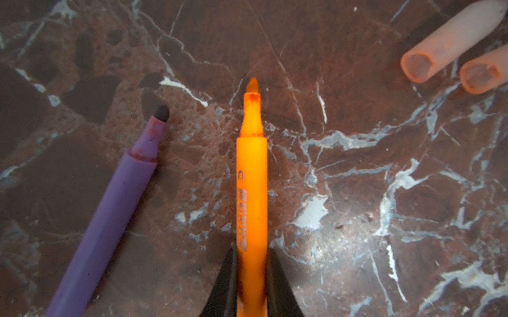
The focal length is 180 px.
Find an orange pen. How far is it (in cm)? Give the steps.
Position in the image: (251, 142)
Edge pixels: (236, 197), (267, 197)
Size in pixels = 267 − 236 = 31 px
True size ≈ 1.4 cm
Depth = focal length × true size / size in pixels = 180 × 1.4 / 31 = 8.1 cm
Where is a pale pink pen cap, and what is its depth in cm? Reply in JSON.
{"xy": [417, 65], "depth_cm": 8.5}
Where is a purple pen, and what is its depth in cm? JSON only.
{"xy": [138, 162], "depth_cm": 8.3}
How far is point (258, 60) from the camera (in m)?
0.092
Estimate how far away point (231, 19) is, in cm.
9.1
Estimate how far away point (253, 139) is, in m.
0.080
